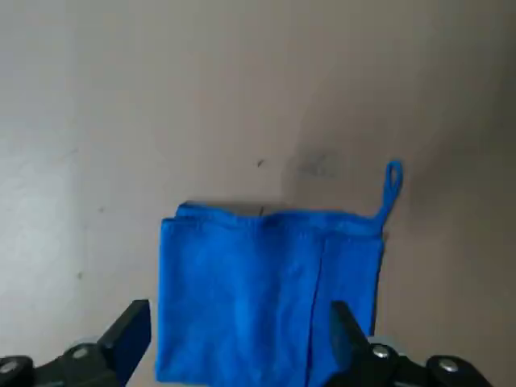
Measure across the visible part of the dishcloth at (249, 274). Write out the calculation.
True size: about 16.9 cm
Edges: (158, 274), (378, 274)
Size in the image = 378 - 158 = 220 px
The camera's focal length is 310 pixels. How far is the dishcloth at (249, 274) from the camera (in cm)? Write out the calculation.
Depth = focal length * true size / size in the image = 310 * 16.9 / 220 = 23.8 cm
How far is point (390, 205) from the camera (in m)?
0.236
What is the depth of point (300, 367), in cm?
24.9
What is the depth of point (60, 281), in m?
0.239
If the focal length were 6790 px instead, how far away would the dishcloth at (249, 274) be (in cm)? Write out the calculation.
Depth = focal length * true size / size in the image = 6790 * 16.9 / 220 = 521.6 cm
